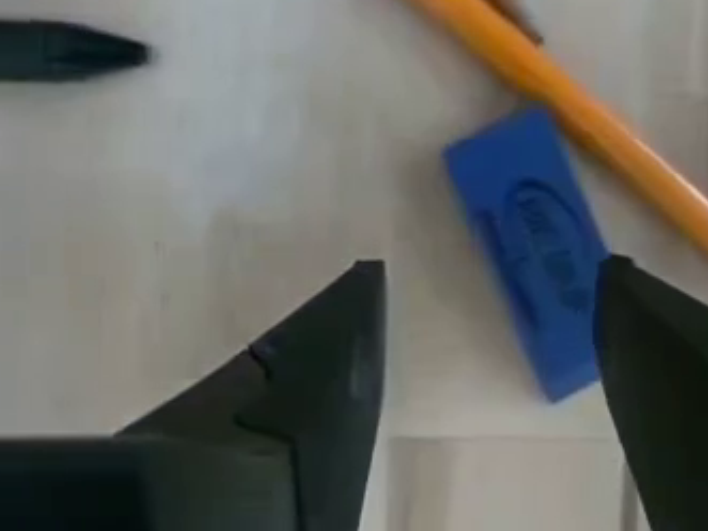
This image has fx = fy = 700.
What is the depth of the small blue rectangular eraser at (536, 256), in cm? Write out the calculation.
Physical size ≈ 1.9 cm
Edge pixels: (496, 274), (597, 231)
Size in pixels = √((597 − 496)² + (274 − 231)²) = 110 px
Depth = focal length × physical size ÷ size in pixels = 700 × 1.9 ÷ 110 = 12.1 cm
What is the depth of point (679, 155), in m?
0.135
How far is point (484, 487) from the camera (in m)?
0.134
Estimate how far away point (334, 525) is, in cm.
7.4
